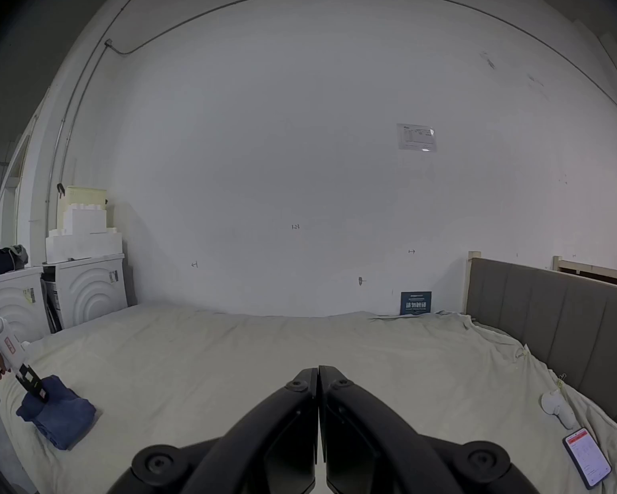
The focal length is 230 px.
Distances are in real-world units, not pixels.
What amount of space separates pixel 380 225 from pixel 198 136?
4.055 ft

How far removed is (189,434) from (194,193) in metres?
1.272

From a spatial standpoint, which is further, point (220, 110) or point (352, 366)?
point (220, 110)

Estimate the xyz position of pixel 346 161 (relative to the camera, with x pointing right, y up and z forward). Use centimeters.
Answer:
(19.5, 45.5, 113.6)

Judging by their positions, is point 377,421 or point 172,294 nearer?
point 377,421

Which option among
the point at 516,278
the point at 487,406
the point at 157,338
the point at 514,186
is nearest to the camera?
the point at 487,406

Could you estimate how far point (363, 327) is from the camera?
0.923 meters

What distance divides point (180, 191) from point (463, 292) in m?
1.790

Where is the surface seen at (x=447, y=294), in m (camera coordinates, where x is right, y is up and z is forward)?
(0.760, -0.245, 1.070)

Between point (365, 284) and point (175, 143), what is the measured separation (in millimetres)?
1509

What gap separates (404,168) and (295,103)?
0.718m

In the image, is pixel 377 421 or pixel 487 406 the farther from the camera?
pixel 487 406

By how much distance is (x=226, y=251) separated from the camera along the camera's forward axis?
1.244 metres

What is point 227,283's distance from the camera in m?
1.247

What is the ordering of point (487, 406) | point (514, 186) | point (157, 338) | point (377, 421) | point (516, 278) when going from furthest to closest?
point (514, 186) > point (157, 338) > point (516, 278) > point (487, 406) > point (377, 421)

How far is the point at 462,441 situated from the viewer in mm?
254

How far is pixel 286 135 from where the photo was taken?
1176 millimetres

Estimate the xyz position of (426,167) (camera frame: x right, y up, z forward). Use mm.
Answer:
(624, 443, 1073)

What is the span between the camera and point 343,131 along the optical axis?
1.131m

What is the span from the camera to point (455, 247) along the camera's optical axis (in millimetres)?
1060

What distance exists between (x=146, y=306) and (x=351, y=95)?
176.1 centimetres

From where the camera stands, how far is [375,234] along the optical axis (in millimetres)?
1127

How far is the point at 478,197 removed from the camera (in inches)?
40.44
